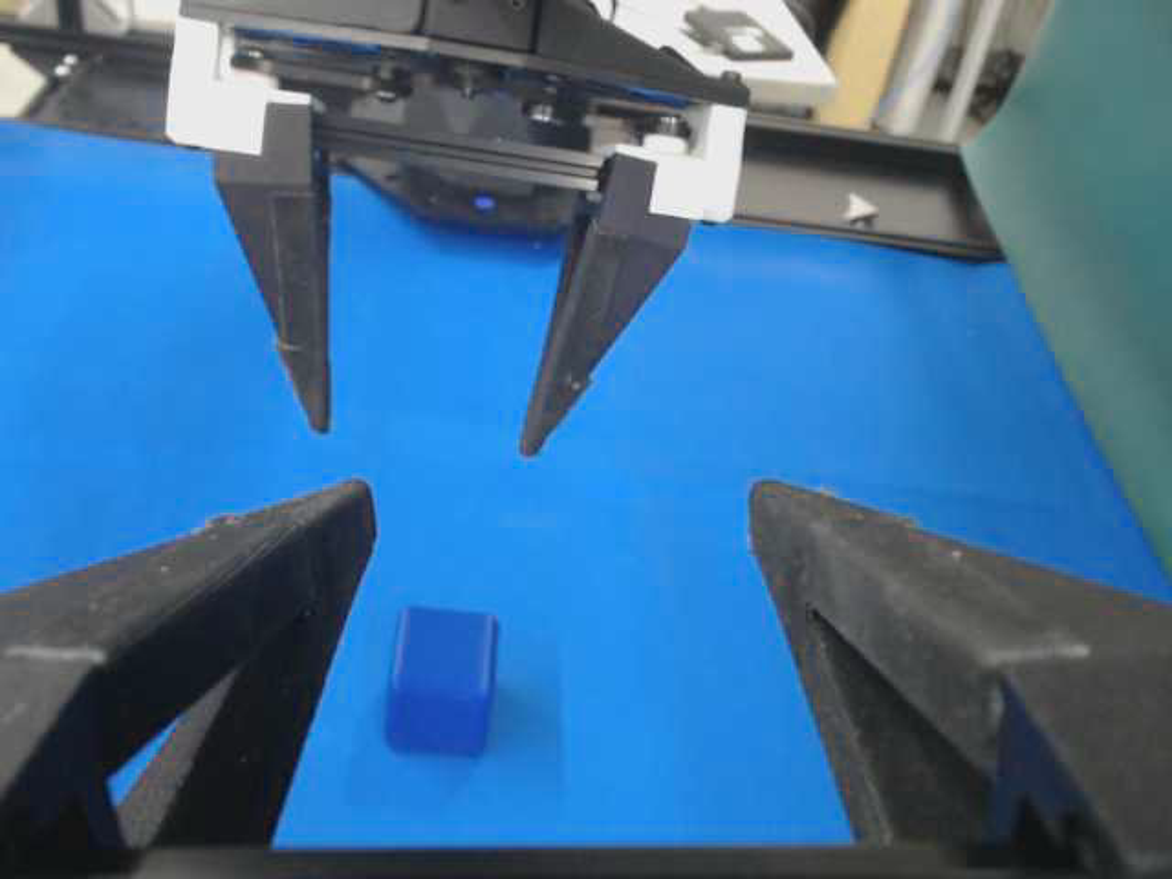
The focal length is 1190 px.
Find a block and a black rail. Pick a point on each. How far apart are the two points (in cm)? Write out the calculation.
Block: at (442, 680), depth ≈ 42.6 cm
Black rail: at (898, 174), depth ≈ 92.9 cm
Difference in the image plane ≈ 42.3 cm
Depth difference = 92.9 − 42.6 = 50.3 cm
Distance = √(difference in the image plane² + depth difference²) = √(42.3² + 50.3²) = 65.7 cm
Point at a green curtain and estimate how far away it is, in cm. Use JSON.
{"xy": [1099, 257], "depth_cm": 74.4}
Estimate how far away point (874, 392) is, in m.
0.693
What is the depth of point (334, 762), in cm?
43.9
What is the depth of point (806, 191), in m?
0.877
